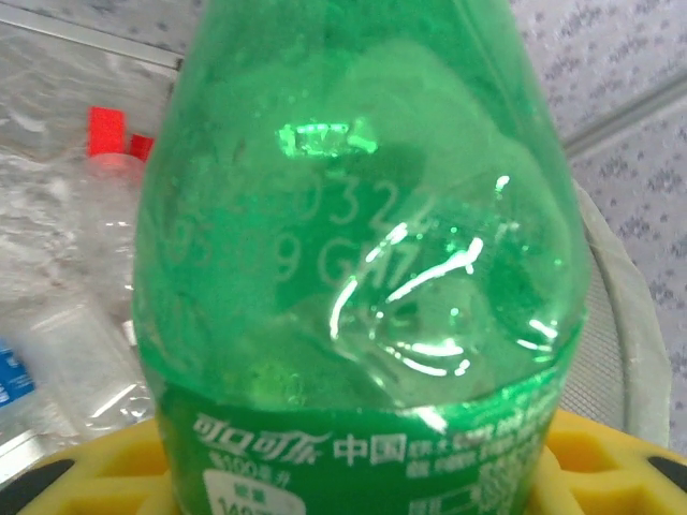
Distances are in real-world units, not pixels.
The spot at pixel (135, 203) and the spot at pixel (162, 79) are 0.187 meters apart.
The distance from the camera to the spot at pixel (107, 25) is 0.458 meters.
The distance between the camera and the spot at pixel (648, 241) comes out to 0.695 meters.
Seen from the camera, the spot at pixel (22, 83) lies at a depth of 0.393 meters.
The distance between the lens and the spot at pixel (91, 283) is 0.366 meters.
